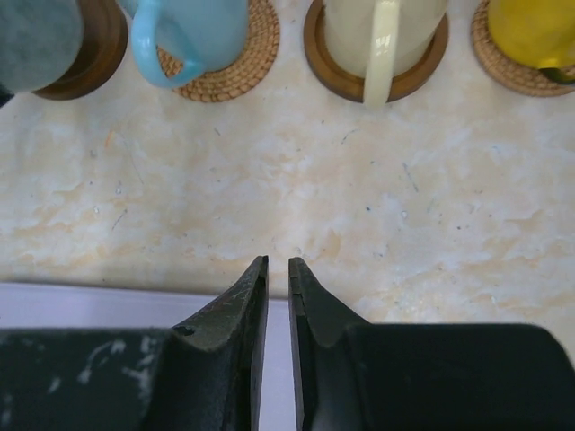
Camera distance of the woven coaster near (498, 66)? Roughly is fine. Tell me briefly. (Use n/a if it's out of view.)
The depth of the woven coaster near (498, 66) is 257 mm.

Any dark brown coaster in view?
Yes.

Find a cream cup. Give the pixel, then the depth in millimeters. (Use n/a if it's out of view.)
(382, 26), 181 mm

whats closer to the camera the yellow cup or pixel (120, 162)
Use a full sentence. (Use n/a if it's out of view.)
Of the yellow cup and pixel (120, 162), the shallower in depth is the yellow cup.

Say how far pixel (533, 289) is from pixel (539, 30). Roughly is fine. Tell me briefly.
The straight-line distance between pixel (533, 289) and pixel (539, 30) is 168 mm.

Let me know the depth of pixel (209, 249). Roughly is fine. Tell me briefly.
The camera's distance to pixel (209, 249) comes out to 266 mm.

